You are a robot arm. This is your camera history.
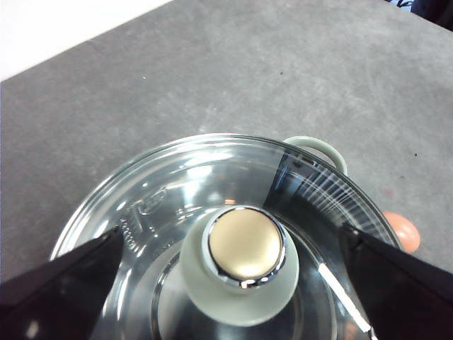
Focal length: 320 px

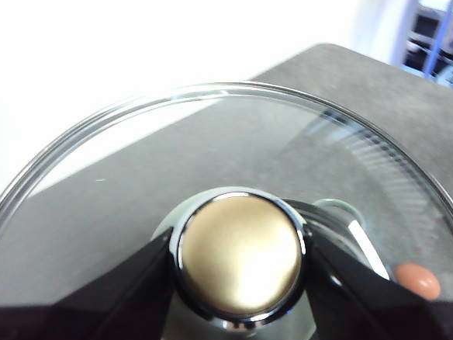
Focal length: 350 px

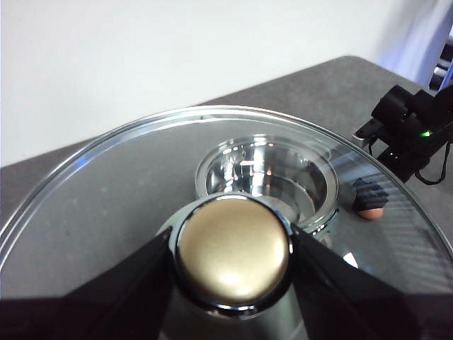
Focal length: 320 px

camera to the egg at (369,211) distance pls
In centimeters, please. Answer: 60.0 centimeters.
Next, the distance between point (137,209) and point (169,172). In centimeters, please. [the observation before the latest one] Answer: 9.2 centimeters.
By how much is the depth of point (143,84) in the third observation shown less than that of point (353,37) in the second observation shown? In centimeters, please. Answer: 30.9 centimeters.
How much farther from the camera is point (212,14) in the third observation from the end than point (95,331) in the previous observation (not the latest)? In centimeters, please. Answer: 56.8 centimeters.
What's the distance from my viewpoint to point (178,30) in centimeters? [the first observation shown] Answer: 59.8 centimeters.
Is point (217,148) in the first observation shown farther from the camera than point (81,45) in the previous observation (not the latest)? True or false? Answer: False.
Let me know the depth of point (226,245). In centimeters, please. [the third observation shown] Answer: 10.3 centimeters.
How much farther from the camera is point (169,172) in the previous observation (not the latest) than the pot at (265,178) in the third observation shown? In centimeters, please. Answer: 8.4 centimeters.
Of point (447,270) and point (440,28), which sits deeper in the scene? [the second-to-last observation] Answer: Point (440,28).
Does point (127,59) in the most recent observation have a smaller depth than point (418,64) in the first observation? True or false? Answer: False.
